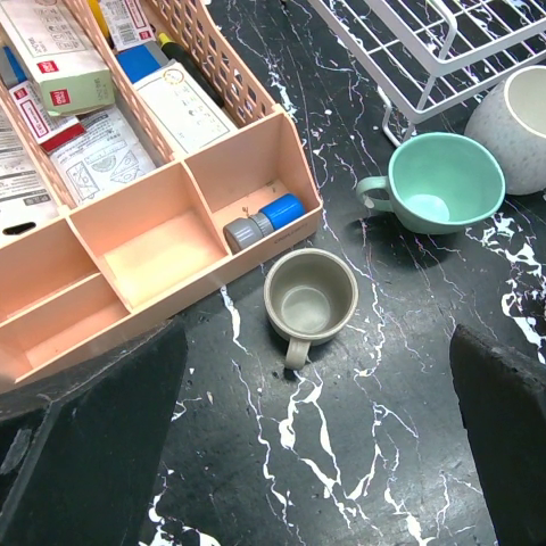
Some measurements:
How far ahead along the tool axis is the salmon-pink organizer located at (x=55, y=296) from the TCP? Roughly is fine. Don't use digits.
Four inches.
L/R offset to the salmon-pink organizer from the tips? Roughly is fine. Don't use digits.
Seven inches to the left.
